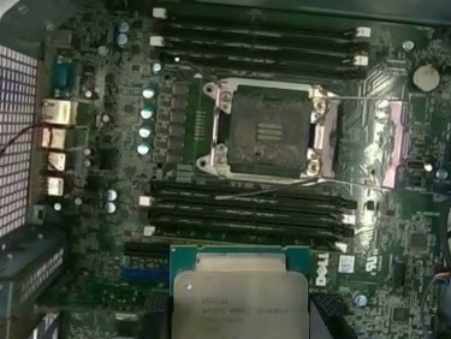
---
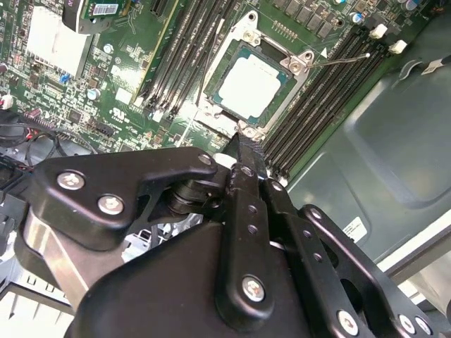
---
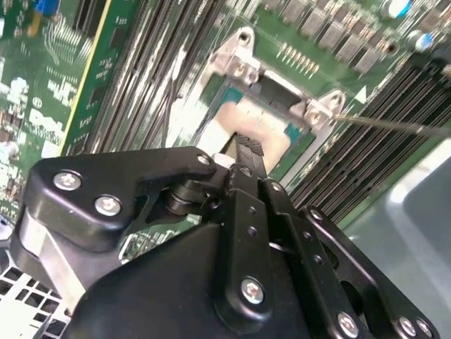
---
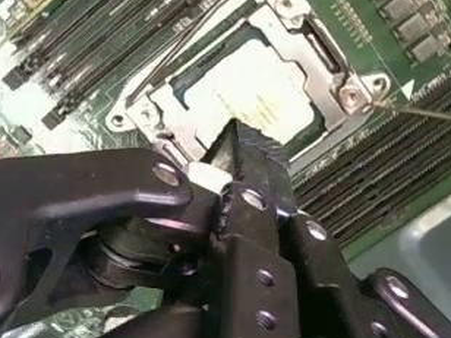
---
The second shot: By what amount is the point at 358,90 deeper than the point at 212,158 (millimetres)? 123
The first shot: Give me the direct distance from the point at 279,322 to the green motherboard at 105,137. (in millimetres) 237
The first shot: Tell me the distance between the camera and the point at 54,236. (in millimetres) 342
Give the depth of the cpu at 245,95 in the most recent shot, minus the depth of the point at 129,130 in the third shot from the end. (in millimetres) -43
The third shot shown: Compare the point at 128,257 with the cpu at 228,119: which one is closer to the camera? cpu at 228,119
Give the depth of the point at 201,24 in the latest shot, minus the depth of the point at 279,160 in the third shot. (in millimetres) 70
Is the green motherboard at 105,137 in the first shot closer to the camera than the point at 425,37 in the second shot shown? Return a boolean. false
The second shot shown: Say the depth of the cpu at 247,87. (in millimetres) 242
